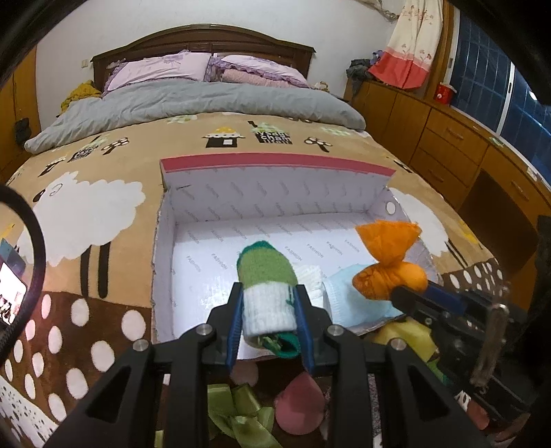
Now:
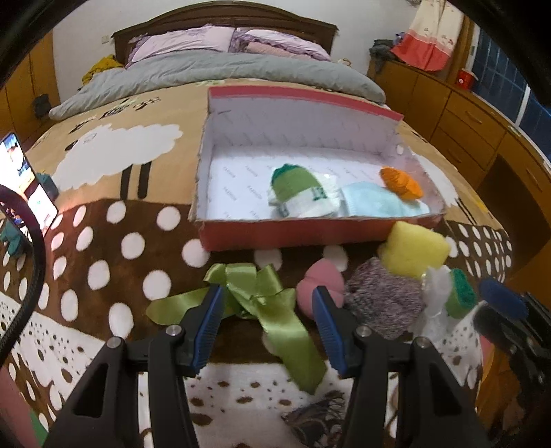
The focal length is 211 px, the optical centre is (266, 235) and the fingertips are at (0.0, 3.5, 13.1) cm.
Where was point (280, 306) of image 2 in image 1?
[258, 429]
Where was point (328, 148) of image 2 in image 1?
[309, 214]
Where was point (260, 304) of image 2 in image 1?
[239, 424]
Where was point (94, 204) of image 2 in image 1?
[58, 296]
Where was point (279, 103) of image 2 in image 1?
[248, 172]
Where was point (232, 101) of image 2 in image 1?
[191, 174]
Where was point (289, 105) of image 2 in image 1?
[261, 173]
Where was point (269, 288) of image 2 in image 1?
[247, 407]
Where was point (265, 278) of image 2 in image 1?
[242, 397]
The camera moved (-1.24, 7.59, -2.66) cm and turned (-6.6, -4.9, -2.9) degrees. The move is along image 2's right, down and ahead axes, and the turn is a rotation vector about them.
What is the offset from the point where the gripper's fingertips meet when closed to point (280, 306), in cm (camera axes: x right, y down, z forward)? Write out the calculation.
In image 1: (258, 429)
Lens distortion: too large to triangulate
Estimated depth ≈ 14.7 cm
Right of the camera ≈ 1.0 cm
Down from the camera ≈ 5.1 cm
From the fingertips = (right, down, depth) - fingertips = (1.0, 5.1, 14.7) - (0.0, 3.5, 13.1) = (1.0, 1.6, 1.6) cm
Between the fingers? no
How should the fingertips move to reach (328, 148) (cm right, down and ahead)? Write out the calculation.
In image 1: (309, 214)
Lens distortion: too large to triangulate
Estimated depth ≈ 28.9 cm
Right of the camera ≈ 9.4 cm
Down from the camera ≈ -13.1 cm
From the fingertips = (right, down, depth) - fingertips = (9.4, -13.1, 28.9) - (0.0, 3.5, 13.1) = (9.4, -16.6, 15.8) cm
Between the fingers? no
